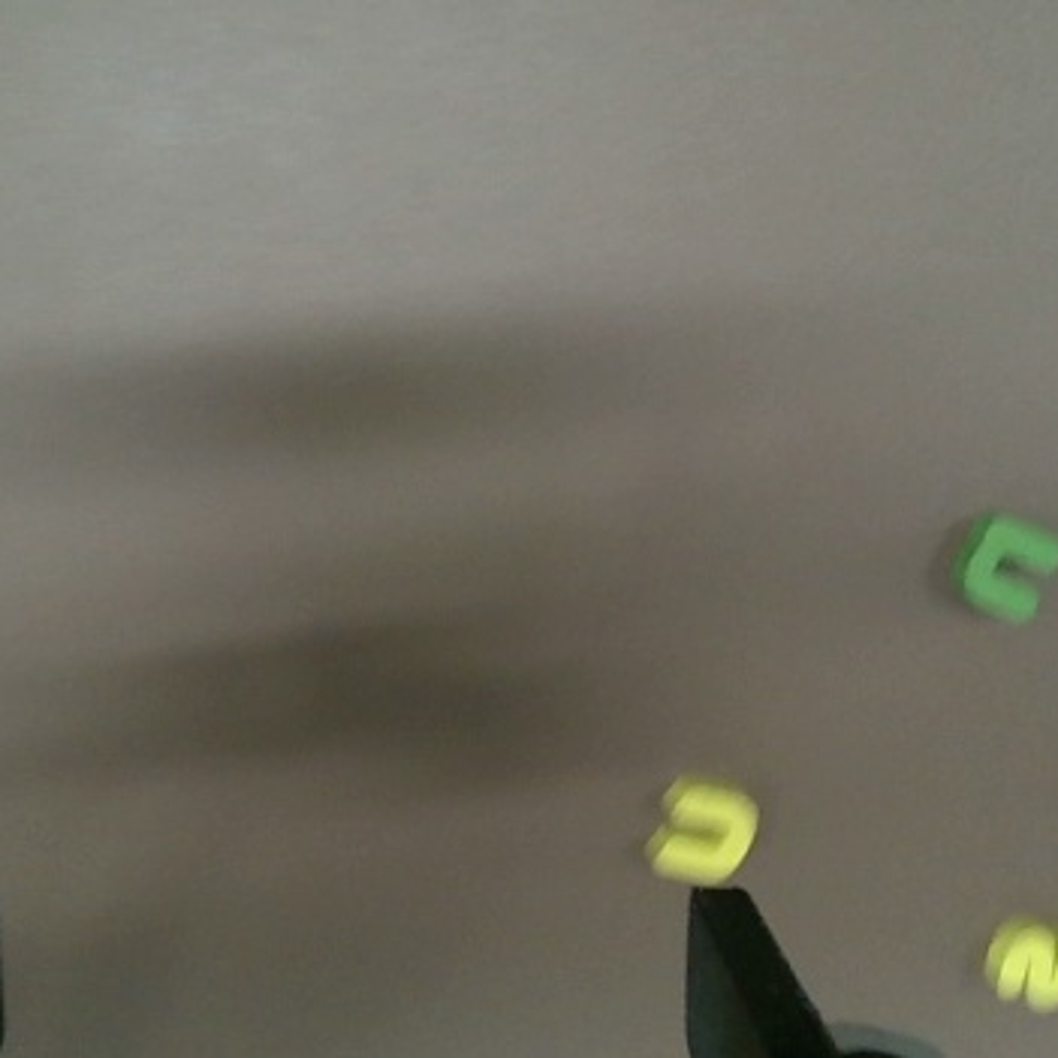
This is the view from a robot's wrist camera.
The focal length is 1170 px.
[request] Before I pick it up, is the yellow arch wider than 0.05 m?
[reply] Nope
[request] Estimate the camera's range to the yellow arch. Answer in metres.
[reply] Approximately 0.320 m
